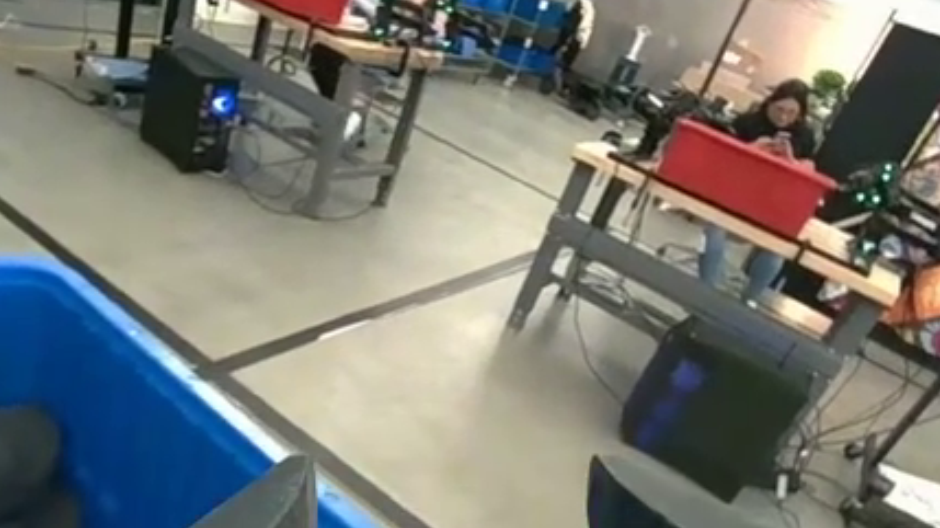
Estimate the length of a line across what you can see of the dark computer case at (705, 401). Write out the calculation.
Physical span ~ 51.7 cm
Edge pixels: (647, 368), (781, 446)
Span in the image = sqrt((781 - 647)**2 + (446 - 368)**2) = 155 px
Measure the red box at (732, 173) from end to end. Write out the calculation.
Physical span ~ 55.1 cm
Edge pixels: (666, 144), (814, 210)
Span in the image = sqrt((814 - 666)**2 + (210 - 144)**2) = 162 px
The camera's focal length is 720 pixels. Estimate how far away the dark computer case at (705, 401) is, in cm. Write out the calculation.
Distance = focal length * physical span / span in the image = 720 * 51.7 / 155 = 240.2 cm
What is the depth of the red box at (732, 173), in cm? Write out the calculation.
Distance = focal length * physical span / span in the image = 720 * 55.1 / 162 = 244.9 cm
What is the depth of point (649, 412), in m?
2.626
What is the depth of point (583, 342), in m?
3.338
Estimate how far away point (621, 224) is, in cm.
329.4
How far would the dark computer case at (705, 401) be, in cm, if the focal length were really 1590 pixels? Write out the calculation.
Distance = focal length * physical span / span in the image = 1590 * 51.7 / 155 = 530.3 cm
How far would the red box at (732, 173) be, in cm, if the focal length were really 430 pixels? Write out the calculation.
Distance = focal length * physical span / span in the image = 430 * 55.1 / 162 = 146.3 cm
